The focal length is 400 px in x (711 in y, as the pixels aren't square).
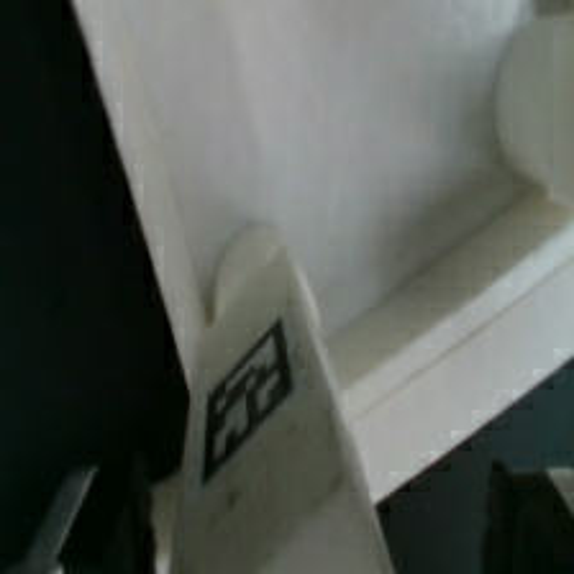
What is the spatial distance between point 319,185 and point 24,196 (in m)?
0.098

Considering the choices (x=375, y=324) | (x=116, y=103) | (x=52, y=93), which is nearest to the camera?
(x=116, y=103)

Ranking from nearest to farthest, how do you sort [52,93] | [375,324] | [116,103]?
[116,103] < [52,93] < [375,324]

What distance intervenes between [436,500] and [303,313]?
4.52 inches

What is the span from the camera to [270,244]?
5.26 inches

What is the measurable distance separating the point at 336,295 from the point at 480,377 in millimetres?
52

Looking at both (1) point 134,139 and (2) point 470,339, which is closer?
(1) point 134,139

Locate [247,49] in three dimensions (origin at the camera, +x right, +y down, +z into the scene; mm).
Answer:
(-15, -44, 135)

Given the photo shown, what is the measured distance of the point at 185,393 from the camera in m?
0.152

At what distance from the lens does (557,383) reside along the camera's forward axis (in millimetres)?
181

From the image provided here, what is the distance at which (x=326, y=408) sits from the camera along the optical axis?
0.250 feet

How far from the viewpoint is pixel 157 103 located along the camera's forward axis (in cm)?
13.3

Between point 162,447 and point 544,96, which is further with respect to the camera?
point 162,447

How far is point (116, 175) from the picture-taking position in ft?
0.445

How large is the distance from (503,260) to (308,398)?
0.315ft

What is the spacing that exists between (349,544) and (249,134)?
0.317 ft

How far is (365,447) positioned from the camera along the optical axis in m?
0.137

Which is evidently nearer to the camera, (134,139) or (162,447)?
(134,139)

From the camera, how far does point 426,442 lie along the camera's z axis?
0.463 ft

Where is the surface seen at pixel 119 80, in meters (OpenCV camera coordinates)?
(-0.045, -0.030, 0.107)

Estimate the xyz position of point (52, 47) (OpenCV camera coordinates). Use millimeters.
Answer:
(-75, -41, 127)

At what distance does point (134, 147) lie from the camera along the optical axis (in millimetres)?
110

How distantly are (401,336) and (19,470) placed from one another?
0.454ft
